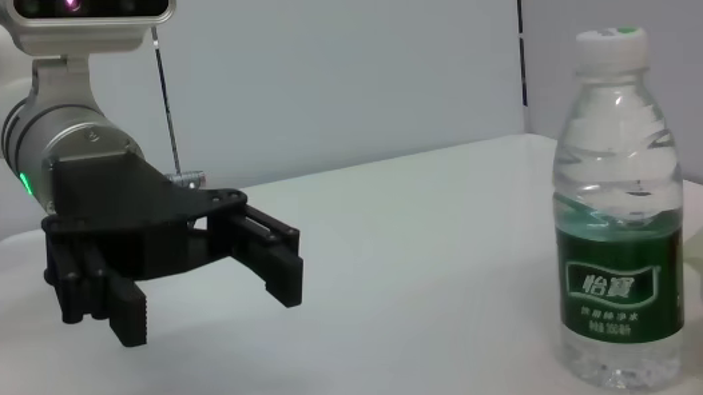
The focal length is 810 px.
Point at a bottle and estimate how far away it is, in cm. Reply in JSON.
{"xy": [618, 244], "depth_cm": 39.2}
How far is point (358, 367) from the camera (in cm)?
47.3
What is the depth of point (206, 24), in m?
0.844
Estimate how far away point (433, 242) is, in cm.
64.8
